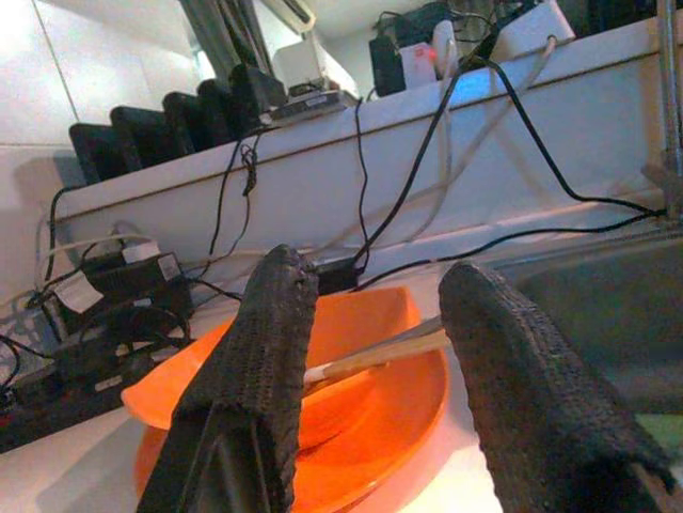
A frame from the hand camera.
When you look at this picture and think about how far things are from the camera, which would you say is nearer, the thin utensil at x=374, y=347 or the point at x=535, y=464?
point at x=535, y=464
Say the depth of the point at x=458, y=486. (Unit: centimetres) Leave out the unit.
21.8
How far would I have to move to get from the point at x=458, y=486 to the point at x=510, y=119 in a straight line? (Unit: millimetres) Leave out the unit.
464
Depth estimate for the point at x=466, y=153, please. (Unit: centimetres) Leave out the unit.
56.3
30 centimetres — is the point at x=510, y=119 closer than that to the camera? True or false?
False.
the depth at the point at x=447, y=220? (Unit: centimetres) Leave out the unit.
59.9
